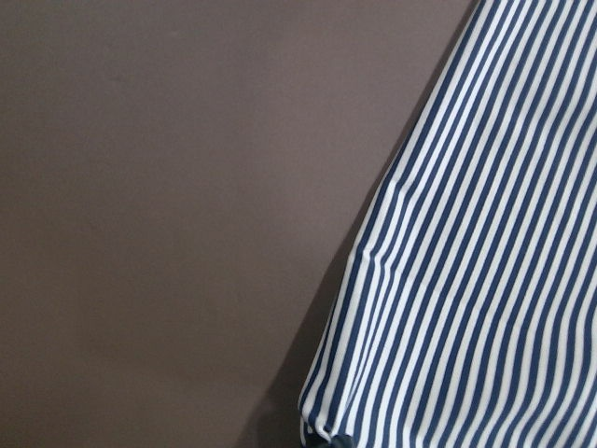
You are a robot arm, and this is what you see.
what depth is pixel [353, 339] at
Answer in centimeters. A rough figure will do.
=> 18 centimeters
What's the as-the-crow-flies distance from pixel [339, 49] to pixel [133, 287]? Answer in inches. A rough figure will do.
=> 6 inches
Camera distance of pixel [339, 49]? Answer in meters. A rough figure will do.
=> 0.20 meters
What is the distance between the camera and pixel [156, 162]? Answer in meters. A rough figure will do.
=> 0.19 meters
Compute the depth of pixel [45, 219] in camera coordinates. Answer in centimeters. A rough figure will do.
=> 19 centimeters
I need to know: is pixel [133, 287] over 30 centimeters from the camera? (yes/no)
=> no
